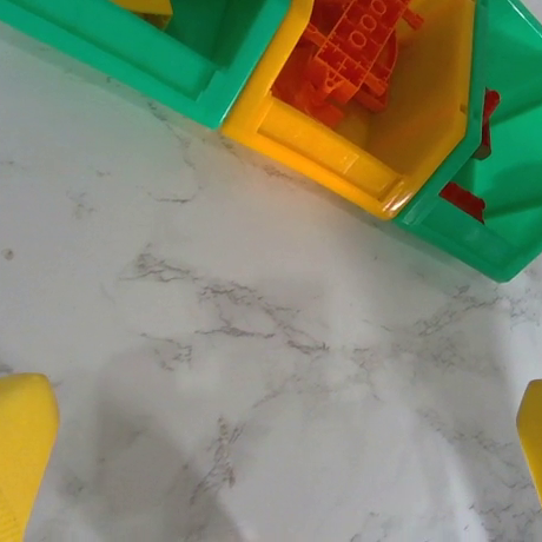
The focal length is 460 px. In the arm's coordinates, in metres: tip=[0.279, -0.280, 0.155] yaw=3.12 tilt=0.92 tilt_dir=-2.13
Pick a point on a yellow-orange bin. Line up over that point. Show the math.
Yellow-orange bin: at (390, 171)
Where the gripper would land: (113, 380)
Gap right in the image ≈ 0.132 m
Gap up in the image ≈ 0.119 m
Image right, in the arm's axes = (cos(yaw), sin(yaw)) = (cos(3.12), sin(3.12)) = (-1.000, 0.022)
Image up, in the arm's axes = (-sin(yaw), cos(yaw)) = (-0.022, -1.000)
Move = gap right × image right + gap up × image up = 0.132 × (-1.000, 0.022) + 0.119 × (-0.022, -1.000) = (-0.135, -0.116) m
Target = tip + move = (0.279, -0.280) + (-0.135, -0.116) = (0.144, -0.396) m
Distance to move = √((-0.135)² + (-0.116)²) = 0.178 m
Lined up before the move (within 0.02 m)? 0.178 ≥ 0.02, so no
